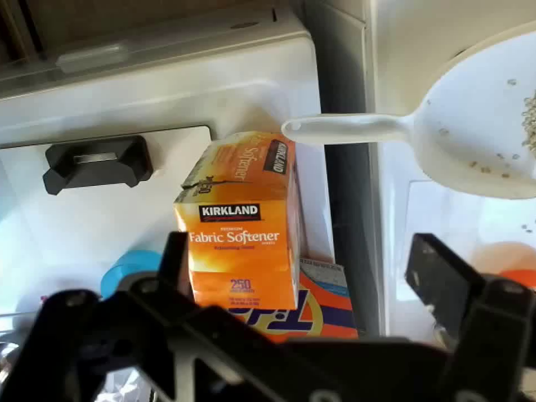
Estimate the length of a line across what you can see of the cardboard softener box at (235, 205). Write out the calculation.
Physical span ≈ 20.0 cm
Edge pixels: (234, 135), (237, 308)
Span in pixels = sqrt((237 - 234)^2 + (308 - 135)^2) = 173 px
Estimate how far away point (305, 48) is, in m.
0.459
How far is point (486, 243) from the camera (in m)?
0.565
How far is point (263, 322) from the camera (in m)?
0.495
